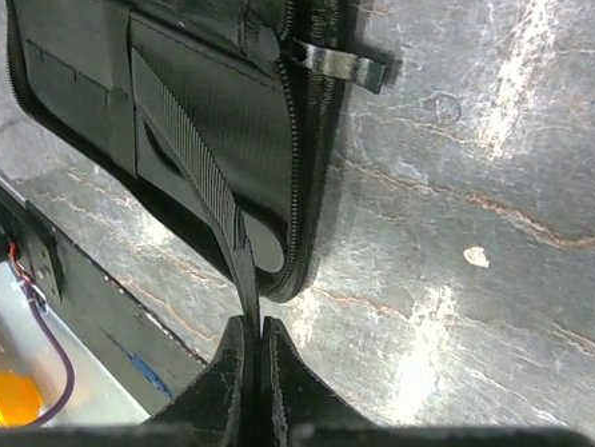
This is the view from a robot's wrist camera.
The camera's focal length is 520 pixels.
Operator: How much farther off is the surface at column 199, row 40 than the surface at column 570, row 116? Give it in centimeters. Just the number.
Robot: 6.3
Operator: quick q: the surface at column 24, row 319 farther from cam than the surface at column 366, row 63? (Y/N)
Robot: Y
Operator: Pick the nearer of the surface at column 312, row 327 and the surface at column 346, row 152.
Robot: surface at column 346, row 152
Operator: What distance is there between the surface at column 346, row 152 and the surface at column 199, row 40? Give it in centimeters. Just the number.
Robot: 6.5
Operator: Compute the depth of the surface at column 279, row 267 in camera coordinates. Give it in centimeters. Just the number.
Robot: 19.6
